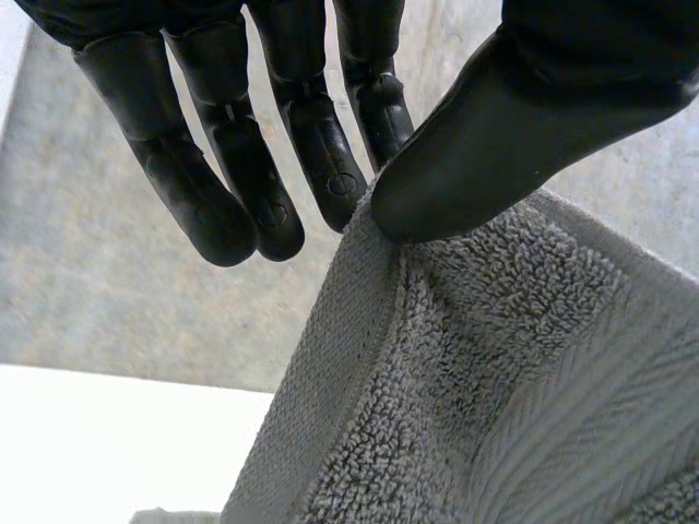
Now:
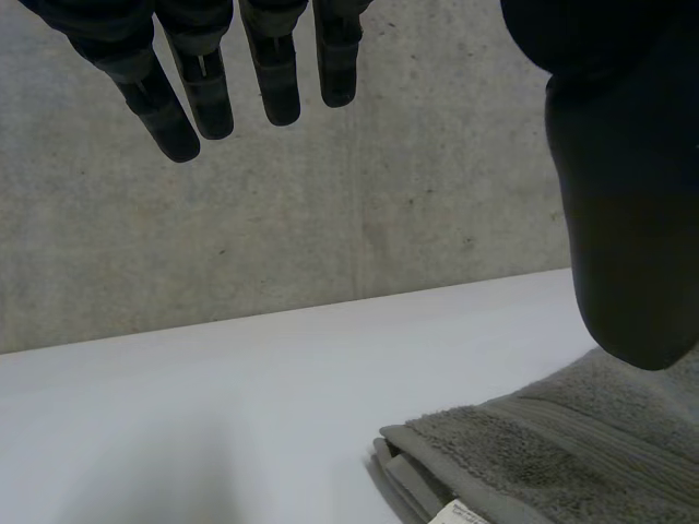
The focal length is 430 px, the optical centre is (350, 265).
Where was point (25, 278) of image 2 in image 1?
[69, 303]
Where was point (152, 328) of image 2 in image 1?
[159, 377]
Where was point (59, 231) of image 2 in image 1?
[113, 270]
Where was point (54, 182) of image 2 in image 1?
[126, 229]
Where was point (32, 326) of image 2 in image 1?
[56, 347]
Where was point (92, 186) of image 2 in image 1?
[156, 239]
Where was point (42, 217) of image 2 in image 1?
[104, 254]
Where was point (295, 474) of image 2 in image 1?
out of view
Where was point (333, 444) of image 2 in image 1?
out of view
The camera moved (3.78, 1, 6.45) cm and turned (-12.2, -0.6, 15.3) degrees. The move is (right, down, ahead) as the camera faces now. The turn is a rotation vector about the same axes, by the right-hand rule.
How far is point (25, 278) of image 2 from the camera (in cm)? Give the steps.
Match in image 1: (69, 303)
Lens distortion: small
With the camera's turn undone = (69, 303) rotated by (12.2, 0.6, -15.3) degrees = (87, 283)
Parallax in x = 87 - 25 = 62 px
Pixels from centre = 87 - 350 = -263 px
Depth = (focal length * move right - pixels from centre * move ahead) / parallax = (430 * 3.78 - (-263) * 6.45) / 62 = (1625.4 - (-1696.35)) / 62 = 3321.75 / 62 = 53.6 cm
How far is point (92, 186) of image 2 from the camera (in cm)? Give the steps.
Match in image 1: (156, 239)
Lens distortion: small
With the camera's turn undone = (156, 239) rotated by (12.2, 0.6, -15.3) degrees = (145, 200)
Parallax in x = 145 - 92 = 53 px
Pixels from centre = 145 - 350 = -205 px
Depth = (focal length * move right - pixels from centre * move ahead) / parallax = (430 * 3.78 - (-205) * 6.45) / 53 = (1625.4 - (-1322.25)) / 53 = 2947.65 / 53 = 55.6 cm
